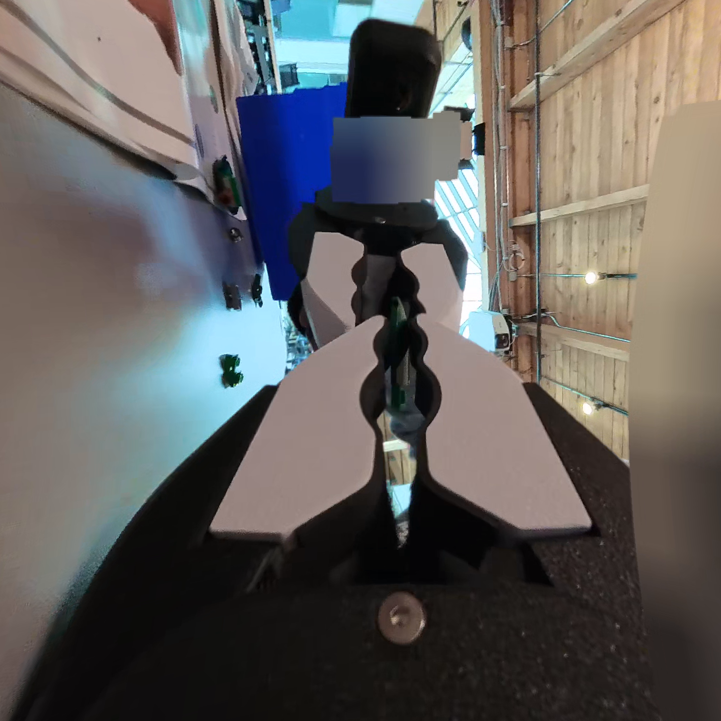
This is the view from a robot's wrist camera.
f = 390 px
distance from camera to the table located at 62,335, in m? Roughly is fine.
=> approx. 0.07 meters
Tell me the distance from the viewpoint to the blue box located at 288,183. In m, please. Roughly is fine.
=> approx. 0.38 meters
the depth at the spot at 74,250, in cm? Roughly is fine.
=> approx. 8 centimeters
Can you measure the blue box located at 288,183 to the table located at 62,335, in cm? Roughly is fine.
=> approx. 35 centimeters
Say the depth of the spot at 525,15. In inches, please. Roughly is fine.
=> approx. 147 inches
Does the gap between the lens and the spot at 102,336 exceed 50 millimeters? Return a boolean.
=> true
